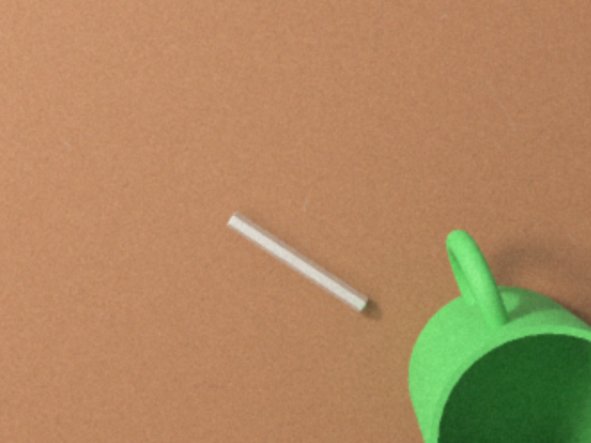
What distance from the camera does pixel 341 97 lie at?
0.411 meters

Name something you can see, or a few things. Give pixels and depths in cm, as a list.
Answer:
- mug [531, 413]: 41.7 cm

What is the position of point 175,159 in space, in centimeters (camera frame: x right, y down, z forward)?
(-5.6, -2.9, 41.6)

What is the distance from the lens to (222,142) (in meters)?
0.415

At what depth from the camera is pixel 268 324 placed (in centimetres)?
42.1

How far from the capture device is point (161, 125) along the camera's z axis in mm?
415

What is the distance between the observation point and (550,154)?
1.343 feet

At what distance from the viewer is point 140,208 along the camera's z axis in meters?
0.419

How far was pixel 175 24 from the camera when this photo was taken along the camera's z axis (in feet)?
1.347

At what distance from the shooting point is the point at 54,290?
0.424 metres
